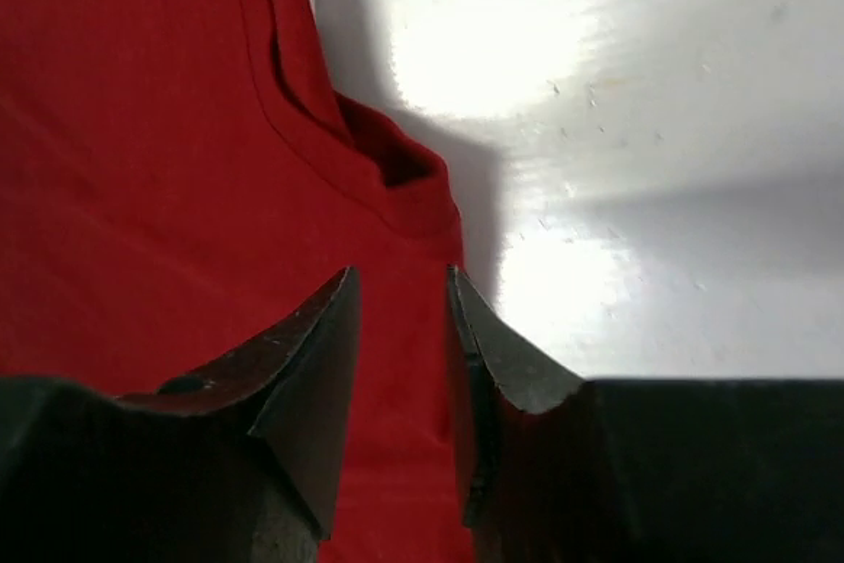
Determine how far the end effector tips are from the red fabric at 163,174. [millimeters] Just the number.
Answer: 177
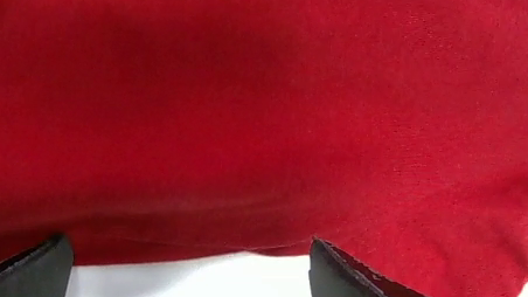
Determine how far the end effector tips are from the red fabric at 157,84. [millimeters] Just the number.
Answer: 52
